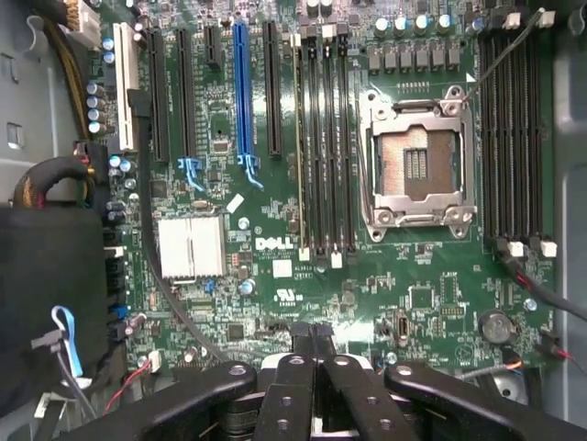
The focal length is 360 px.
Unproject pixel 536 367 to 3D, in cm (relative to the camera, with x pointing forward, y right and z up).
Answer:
(26.1, 17.8, -10.5)

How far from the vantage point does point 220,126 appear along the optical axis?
0.258 meters

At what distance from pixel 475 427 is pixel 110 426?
3.21 inches

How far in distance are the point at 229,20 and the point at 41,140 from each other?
14.9 centimetres

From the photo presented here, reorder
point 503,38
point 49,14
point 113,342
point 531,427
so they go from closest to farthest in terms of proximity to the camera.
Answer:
point 531,427 → point 49,14 → point 503,38 → point 113,342

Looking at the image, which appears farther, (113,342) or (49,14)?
(113,342)

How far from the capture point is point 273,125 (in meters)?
0.251

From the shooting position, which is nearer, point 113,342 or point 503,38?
point 503,38

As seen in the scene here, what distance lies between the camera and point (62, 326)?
0.587 feet

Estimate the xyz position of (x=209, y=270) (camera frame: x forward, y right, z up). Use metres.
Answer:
(0.254, -0.058, -0.032)

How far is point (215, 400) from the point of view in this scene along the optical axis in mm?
90

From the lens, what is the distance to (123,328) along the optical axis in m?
0.266

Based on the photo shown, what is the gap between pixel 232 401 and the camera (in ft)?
0.307

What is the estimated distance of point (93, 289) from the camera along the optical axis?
0.228 metres

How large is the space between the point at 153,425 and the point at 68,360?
0.426 ft

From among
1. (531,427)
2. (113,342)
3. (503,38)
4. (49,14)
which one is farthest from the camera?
(113,342)

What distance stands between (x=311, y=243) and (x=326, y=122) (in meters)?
0.084

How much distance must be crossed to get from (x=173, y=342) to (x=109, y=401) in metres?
0.060

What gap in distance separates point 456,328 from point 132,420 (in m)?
0.232

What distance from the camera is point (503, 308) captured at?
25.0cm

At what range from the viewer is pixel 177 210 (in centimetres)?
26.3

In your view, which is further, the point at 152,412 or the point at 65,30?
the point at 65,30

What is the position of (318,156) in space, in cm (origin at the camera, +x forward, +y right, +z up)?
(25.1, 1.8, 4.7)
